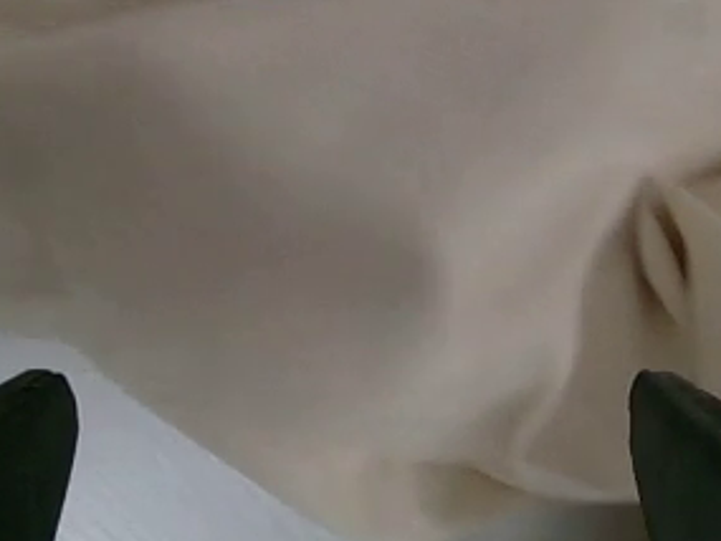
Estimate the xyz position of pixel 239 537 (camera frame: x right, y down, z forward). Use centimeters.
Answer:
(-3.0, 6.5, 24.2)

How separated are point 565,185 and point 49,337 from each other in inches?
4.58

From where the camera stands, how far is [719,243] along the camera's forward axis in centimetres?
22.9

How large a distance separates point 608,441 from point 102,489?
0.395 ft

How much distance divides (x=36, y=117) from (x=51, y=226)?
2.2 cm

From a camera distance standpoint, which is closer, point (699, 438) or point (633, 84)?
point (699, 438)

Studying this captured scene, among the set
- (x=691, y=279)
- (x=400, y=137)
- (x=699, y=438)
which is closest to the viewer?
(x=699, y=438)

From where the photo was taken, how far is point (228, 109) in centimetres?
19.5

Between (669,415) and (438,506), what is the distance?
0.402 ft

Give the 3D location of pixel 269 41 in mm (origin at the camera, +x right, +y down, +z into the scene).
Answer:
(-18, -45, 197)

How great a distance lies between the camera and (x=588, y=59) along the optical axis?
0.214 m

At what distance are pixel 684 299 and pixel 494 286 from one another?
53mm

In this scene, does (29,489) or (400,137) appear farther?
(400,137)

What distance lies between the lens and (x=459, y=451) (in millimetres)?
232

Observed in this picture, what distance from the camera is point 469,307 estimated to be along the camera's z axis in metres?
0.210

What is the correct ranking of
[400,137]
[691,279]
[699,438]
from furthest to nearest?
[691,279], [400,137], [699,438]

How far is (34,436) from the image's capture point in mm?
133

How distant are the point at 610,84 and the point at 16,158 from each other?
0.126 meters

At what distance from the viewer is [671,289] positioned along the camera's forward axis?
0.235 m

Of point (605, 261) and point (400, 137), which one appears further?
point (605, 261)

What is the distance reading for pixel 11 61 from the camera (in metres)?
0.189

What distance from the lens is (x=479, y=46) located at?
0.209 meters

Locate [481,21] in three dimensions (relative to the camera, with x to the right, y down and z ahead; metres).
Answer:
(0.026, -0.052, 0.209)
